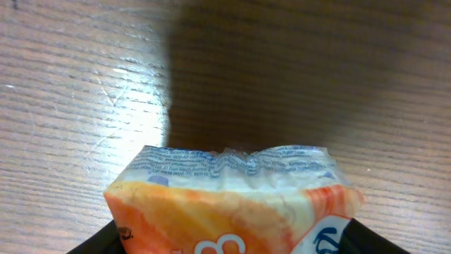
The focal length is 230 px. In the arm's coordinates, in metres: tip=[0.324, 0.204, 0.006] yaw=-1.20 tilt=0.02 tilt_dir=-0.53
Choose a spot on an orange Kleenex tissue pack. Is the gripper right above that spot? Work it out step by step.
Orange Kleenex tissue pack: at (268, 201)
Where the gripper would land: (222, 181)
Offset right in the image ≈ 0.014 m
Offset up in the image ≈ 0.025 m, ignoring height (the point only appears below the landing spot because of the viewpoint)
Image right, in the arm's axes = (cos(yaw), sin(yaw)) = (cos(-1.20), sin(-1.20)) = (0.362, -0.932)
Image up, in the arm's axes = (-sin(yaw), cos(yaw)) = (0.932, 0.362)
Move = offset right × image right + offset up × image up = 0.014 × (0.362, -0.932) + 0.025 × (0.932, 0.362) = (0.028, -0.004) m
Target = tip + move = (0.324, 0.204) + (0.028, -0.004) = (0.352, 0.200) m
Distance to move = √(0.028² + (-0.004)²) = 0.028 m
Lined up (within 0.02 m)? 0.028 ≥ 0.02, so no
